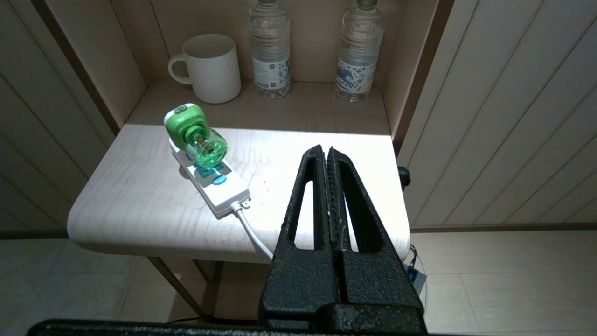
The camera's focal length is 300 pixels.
If someone viewed this photo upside down, would the white power strip look lower than the translucent green bottle @ (193, 136) to them?
no
If a waterline drawn on the image rose steadily from its bottom edge, which of the translucent green bottle @ (193, 136) or the white power strip would it reach last?
the translucent green bottle
